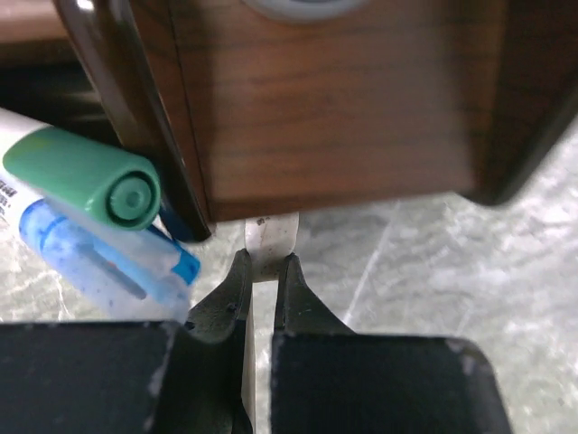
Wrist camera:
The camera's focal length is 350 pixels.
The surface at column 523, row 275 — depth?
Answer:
roughly 21.1cm
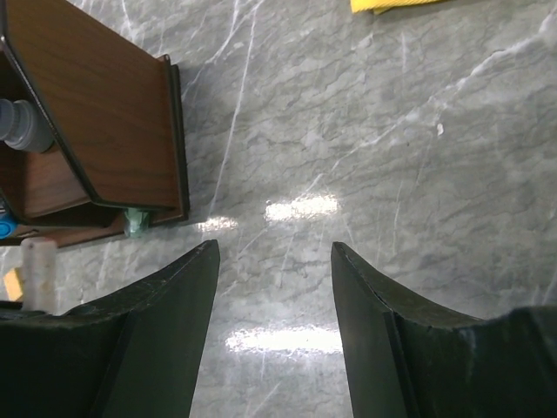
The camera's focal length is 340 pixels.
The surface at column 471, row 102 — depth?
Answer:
roughly 21.4cm
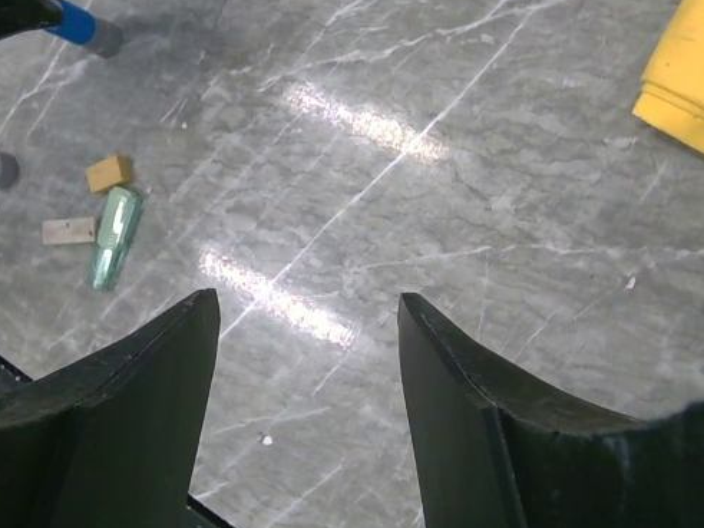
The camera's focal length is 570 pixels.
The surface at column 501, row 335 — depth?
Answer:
roughly 36.3cm
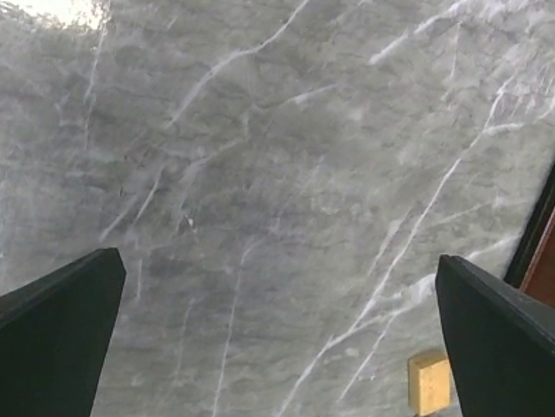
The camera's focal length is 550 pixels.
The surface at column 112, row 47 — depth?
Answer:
roughly 22.3cm
